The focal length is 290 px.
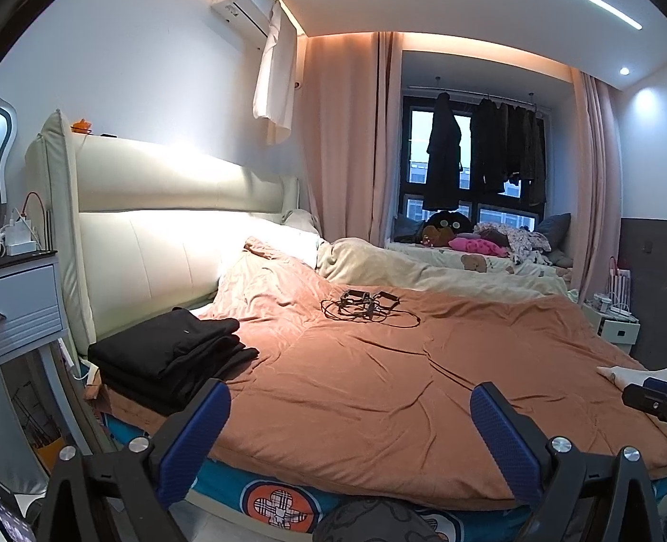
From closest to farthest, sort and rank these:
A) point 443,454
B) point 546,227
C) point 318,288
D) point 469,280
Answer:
point 443,454, point 318,288, point 469,280, point 546,227

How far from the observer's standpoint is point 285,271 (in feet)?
4.158

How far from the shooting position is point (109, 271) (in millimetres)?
705

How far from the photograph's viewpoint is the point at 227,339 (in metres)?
0.651

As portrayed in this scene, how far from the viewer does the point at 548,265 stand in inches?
73.27

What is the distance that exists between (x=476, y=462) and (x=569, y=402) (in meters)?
0.349

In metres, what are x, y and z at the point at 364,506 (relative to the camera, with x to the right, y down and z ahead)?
(0.042, 0.348, 0.333)

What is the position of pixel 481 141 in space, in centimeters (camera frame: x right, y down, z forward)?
(123.1, -113.0, 209.8)

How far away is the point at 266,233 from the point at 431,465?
136.4 cm

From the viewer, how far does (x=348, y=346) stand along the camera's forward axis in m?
0.838

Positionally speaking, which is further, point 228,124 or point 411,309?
point 228,124

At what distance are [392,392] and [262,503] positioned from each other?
14.66 inches

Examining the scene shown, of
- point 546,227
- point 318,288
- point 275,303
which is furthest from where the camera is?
point 546,227

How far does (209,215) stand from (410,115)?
7.828ft

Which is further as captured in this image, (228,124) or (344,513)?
(228,124)

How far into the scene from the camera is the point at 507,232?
1.955 metres

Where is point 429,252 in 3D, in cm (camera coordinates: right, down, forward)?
(67.4, -13.6, 201.0)

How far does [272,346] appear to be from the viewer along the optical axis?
0.807m

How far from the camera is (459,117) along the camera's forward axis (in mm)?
2412

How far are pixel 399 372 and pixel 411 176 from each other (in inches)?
98.65

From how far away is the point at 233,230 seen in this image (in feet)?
4.552

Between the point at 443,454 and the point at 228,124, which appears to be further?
the point at 228,124

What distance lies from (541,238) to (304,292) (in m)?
1.983
